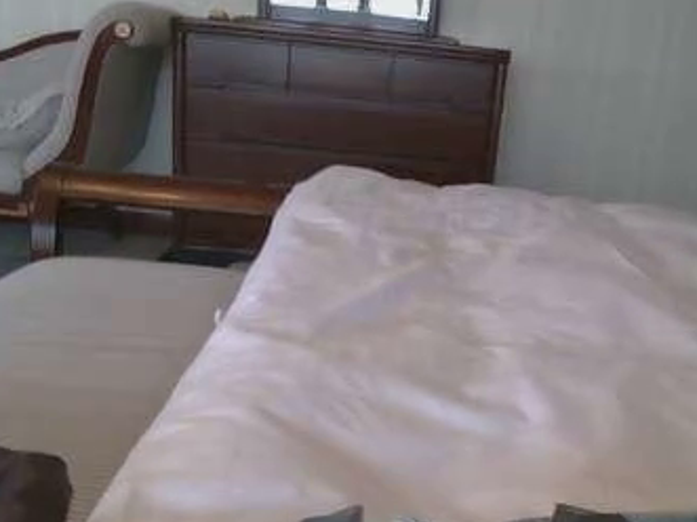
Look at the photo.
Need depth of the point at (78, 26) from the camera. 339.7 cm
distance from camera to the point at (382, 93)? 298.8 cm
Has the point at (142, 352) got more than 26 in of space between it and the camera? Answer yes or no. yes
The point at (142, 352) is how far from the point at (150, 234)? 232.4 cm
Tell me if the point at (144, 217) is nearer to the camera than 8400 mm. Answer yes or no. yes
